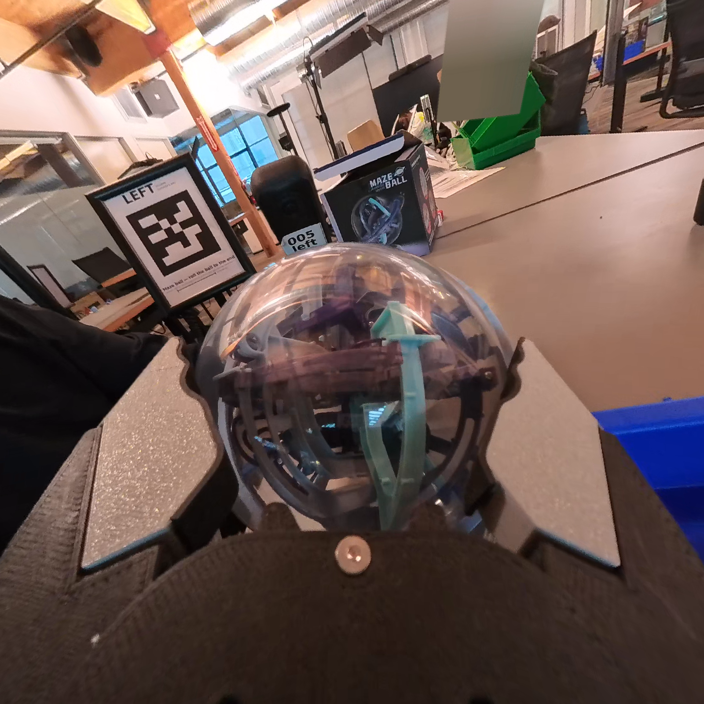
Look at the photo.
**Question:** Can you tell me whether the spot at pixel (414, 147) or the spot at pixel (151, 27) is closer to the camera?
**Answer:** spot at pixel (414, 147)

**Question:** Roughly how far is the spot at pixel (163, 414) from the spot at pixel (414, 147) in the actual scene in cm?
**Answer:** 63.4

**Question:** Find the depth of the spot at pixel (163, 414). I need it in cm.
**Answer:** 8.2

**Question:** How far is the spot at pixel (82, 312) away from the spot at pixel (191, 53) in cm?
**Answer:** 434.9

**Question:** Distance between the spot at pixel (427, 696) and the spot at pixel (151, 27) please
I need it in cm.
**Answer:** 609.6

